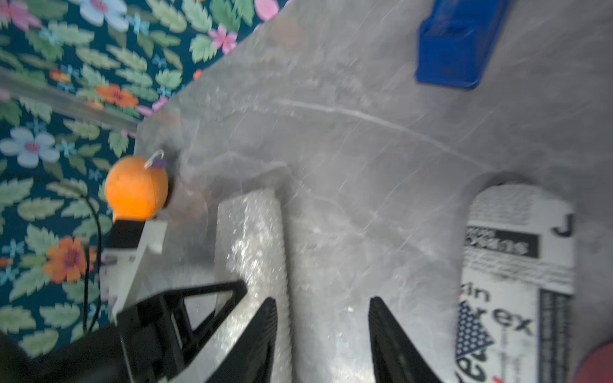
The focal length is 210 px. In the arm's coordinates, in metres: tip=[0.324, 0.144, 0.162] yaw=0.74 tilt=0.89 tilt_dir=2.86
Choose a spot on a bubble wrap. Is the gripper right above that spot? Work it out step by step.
Bubble wrap: pixel (250, 249)
Where the gripper would land: (397, 275)
Offset right in the image ≈ -0.150 m
Offset up in the image ≈ 0.022 m
Image right, in the arm's axes = (cos(yaw), sin(yaw)) = (cos(0.74), sin(0.74)) = (0.738, 0.674)
Image up, in the arm's axes = (-sin(yaw), cos(yaw)) = (-0.674, 0.738)
Move = offset right × image right + offset up × image up = -0.150 × (0.738, 0.674) + 0.022 × (-0.674, 0.738) = (-0.126, -0.085) m
Goal = tip + move = (0.324, 0.144) + (-0.126, -0.085) = (0.198, 0.059) m
Length of the move = √((-0.126)² + (-0.085)²) = 0.152 m
Lined up (within 0.02 m)? 0.152 ≥ 0.02, so no
